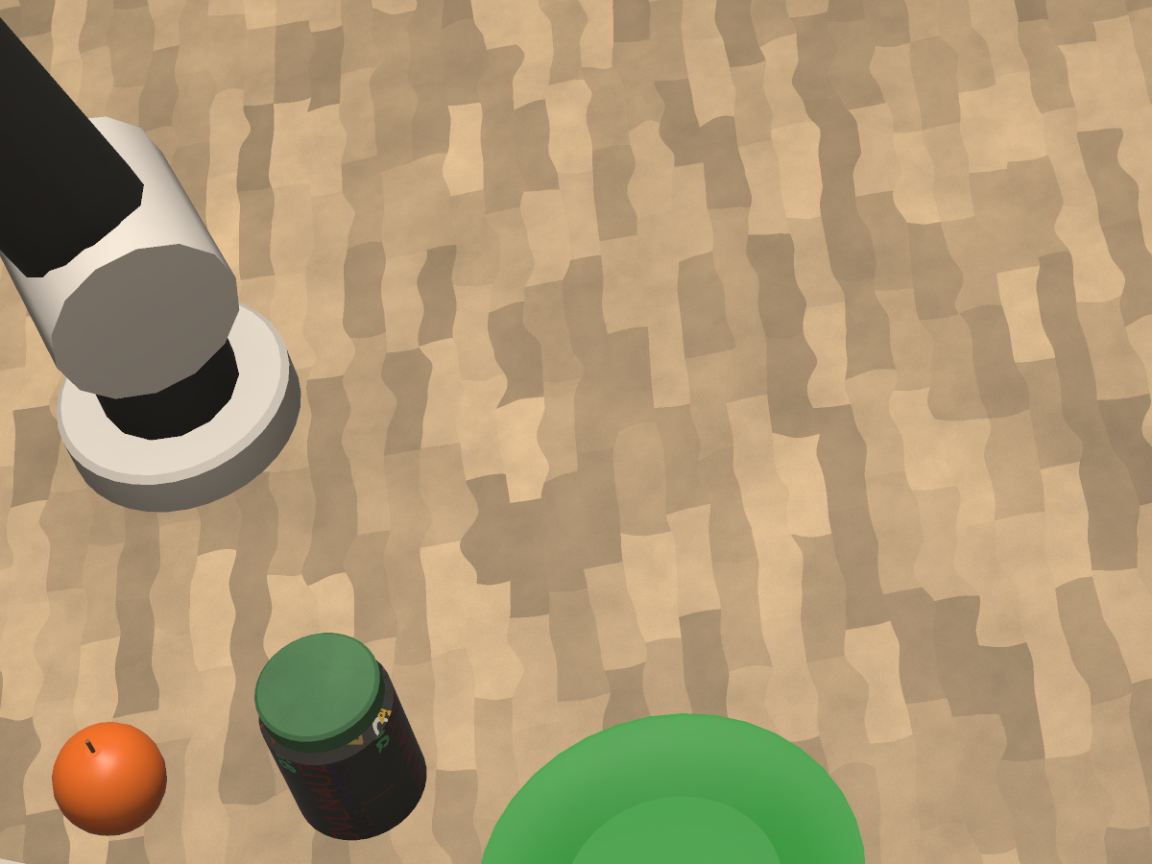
<question>I'm curious how wide the jar is. I need it in feet. Answer in a sentence.</question>
<answer>The span of the jar from edge to edge is 0.2 feet.</answer>
<question>How long is the jar physically in feet? Answer in a sentence.</question>
<answer>End to end, the jar spans about 0.4 feet.</answer>
<question>Find the depth of the jar. I need it in feet. Answer in a sentence.</question>
<answer>The estimated depth of the jar from the camera is 4.8 feet.</answer>
